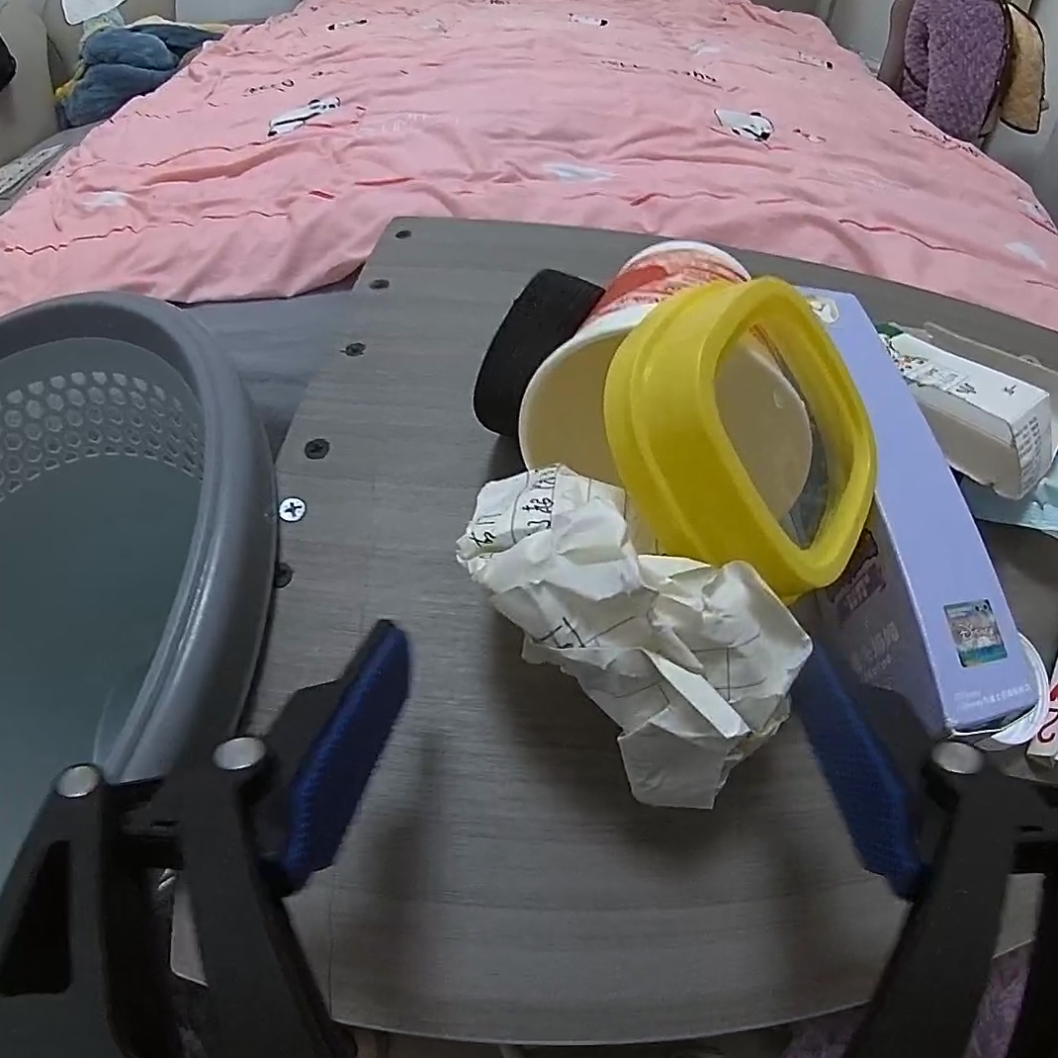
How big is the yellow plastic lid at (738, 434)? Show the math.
Real size: about 6.5 cm
Edge pixels: (672, 295), (812, 589)
Size in pixels = sqrt((812 - 672)^2 + (589 - 295)^2) = 326 px
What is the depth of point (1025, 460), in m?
0.16
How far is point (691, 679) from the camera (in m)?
0.09
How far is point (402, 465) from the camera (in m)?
0.18
